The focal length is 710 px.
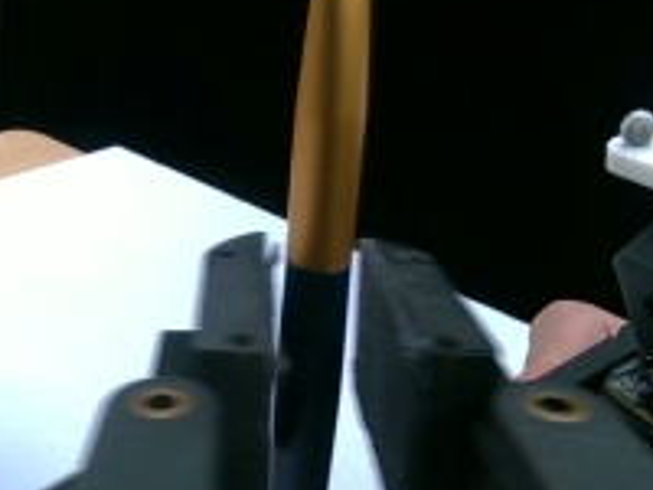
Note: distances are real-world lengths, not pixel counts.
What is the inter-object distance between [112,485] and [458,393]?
40 mm

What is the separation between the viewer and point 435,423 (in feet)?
0.269

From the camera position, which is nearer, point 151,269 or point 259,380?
point 259,380

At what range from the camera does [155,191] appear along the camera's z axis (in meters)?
0.540

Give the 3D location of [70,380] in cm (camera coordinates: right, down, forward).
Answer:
(-12.1, 6.4, 32.0)

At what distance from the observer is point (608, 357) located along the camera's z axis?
158 millimetres

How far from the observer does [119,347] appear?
35.5 centimetres

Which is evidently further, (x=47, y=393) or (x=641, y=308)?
(x=47, y=393)

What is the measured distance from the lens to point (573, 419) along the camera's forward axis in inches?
2.89

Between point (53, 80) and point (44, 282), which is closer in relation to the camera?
point (44, 282)

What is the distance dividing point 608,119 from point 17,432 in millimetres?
906

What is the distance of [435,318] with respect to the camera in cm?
8.7

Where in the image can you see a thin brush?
(331, 96)

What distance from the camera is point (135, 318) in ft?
1.253

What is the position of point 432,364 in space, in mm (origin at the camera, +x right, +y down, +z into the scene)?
(12, 13, 80)

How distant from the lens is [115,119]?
1326 millimetres

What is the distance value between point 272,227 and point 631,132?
419mm

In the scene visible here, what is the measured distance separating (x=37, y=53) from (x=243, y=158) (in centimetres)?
50.8
